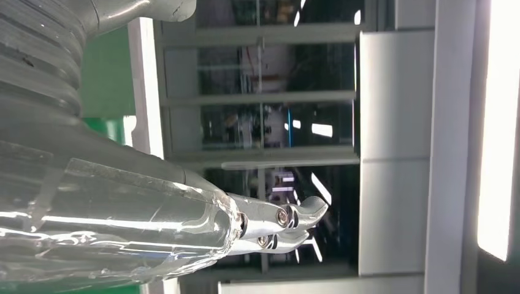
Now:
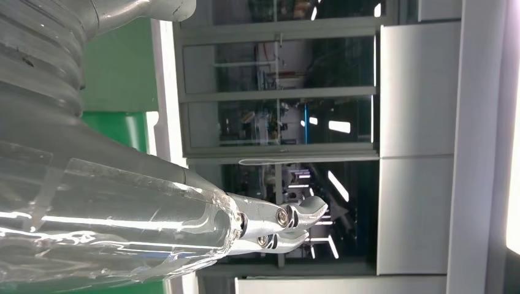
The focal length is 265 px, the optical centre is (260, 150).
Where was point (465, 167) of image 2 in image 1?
[441, 169]
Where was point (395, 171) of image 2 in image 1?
[375, 174]
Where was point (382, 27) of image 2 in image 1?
[362, 33]
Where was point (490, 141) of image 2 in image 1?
[463, 145]
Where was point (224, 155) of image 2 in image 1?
[207, 159]
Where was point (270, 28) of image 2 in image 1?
[253, 32]
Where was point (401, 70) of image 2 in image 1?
[381, 75]
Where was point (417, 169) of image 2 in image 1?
[396, 171]
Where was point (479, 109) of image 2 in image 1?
[453, 114]
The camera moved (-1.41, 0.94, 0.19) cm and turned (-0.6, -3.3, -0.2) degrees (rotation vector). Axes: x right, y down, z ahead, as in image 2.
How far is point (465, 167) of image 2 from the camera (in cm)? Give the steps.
In image 1: (441, 169)
Lens distortion: small
Corrected for the turn = (441, 169) rotated by (0.6, 3.3, 0.2) degrees = (464, 168)
Parallax in x = 464 - 465 = -1 px, too small to triangulate
Estimated depth: about 261.0 cm
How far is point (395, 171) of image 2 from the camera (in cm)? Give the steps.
In image 1: (375, 174)
Lens distortion: small
Corrected for the turn = (375, 174) rotated by (0.6, 3.3, 0.2) degrees = (393, 172)
Parallax in x = 393 - 395 = -2 px, too small to triangulate
Estimated depth: about 278.0 cm
